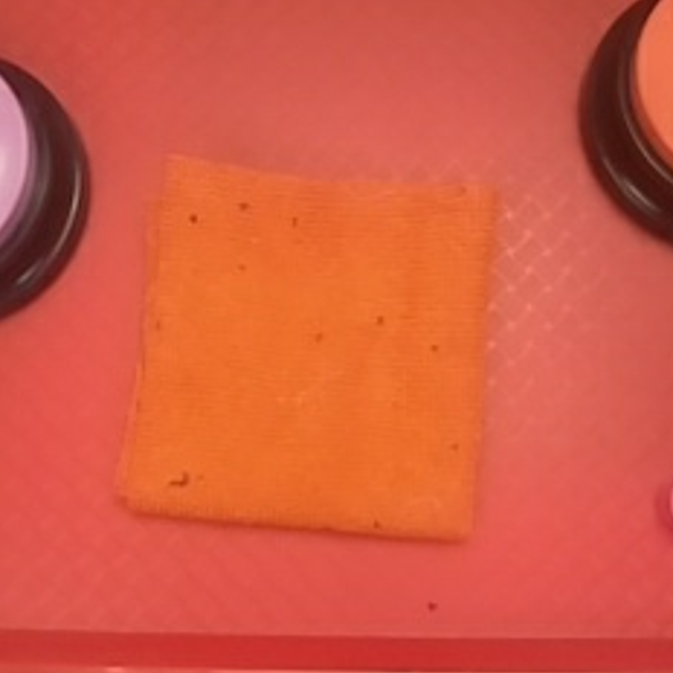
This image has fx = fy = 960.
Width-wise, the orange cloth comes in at 4 inches.
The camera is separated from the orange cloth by 11 inches.
